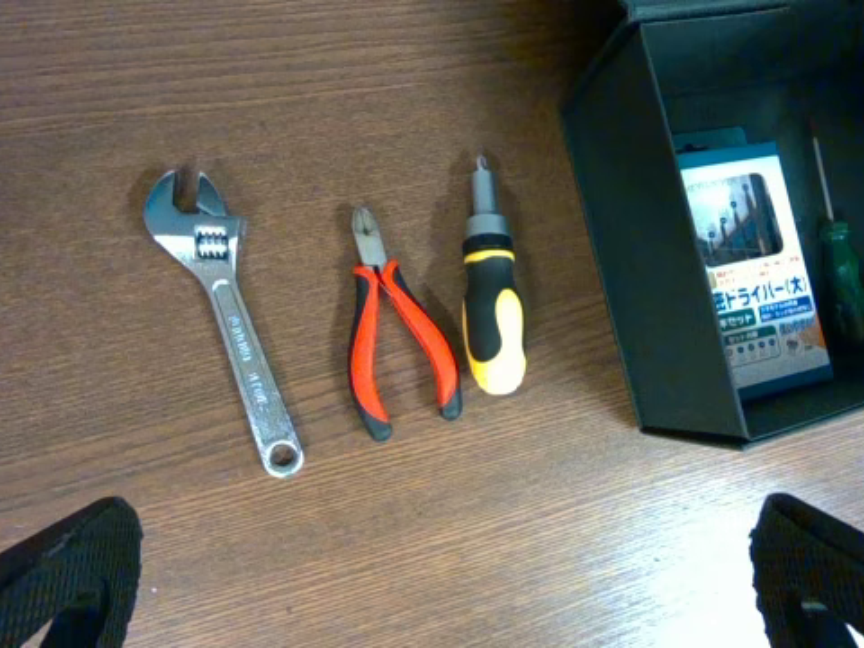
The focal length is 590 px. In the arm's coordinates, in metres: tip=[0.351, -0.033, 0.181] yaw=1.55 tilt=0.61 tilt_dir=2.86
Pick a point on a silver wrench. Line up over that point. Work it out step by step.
Silver wrench: pixel (200, 234)
Spot straight below the gripper: (387, 443)
Error right in the image: about -0.088 m
Error up in the image: about 0.094 m
Image right, in the arm's axes = (cos(yaw), sin(yaw)) = (cos(1.55), sin(1.55)) = (0.021, 1.000)
Image up, in the arm's axes = (-sin(yaw), cos(yaw)) = (-1.000, 0.021)
Move = error right * image right + error up * image up = -0.088 * (0.021, 1.000) + 0.094 * (-1.000, 0.021) = (-0.096, -0.086) m
Target = tip + move = (0.351, -0.033) + (-0.096, -0.086) = (0.255, -0.119) m
Distance to move = sqrt((-0.096)^2 + (-0.086)^2) = 0.129 m
Already lined up (within 0.02 m)? 0.129 >= 0.02, so no
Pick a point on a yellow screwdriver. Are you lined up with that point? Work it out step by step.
Yellow screwdriver: pixel (492, 306)
Spot straight below the gripper: (387, 443)
Error right in the image: about 0.045 m
Error up in the image: about 0.065 m
Image right, in the arm's axes = (cos(yaw), sin(yaw)) = (cos(1.55), sin(1.55)) = (0.021, 1.000)
Image up, in the arm's axes = (-sin(yaw), cos(yaw)) = (-1.000, 0.021)
Move = error right * image right + error up * image up = 0.045 * (0.021, 1.000) + 0.065 * (-1.000, 0.021) = (-0.064, 0.046) m
Target = tip + move = (0.351, -0.033) + (-0.064, 0.046) = (0.287, 0.013) m
Distance to move = sqrt((-0.064)^2 + 0.046^2) = 0.079 m
Lined up (within 0.02 m)? 0.079 >= 0.02, so no
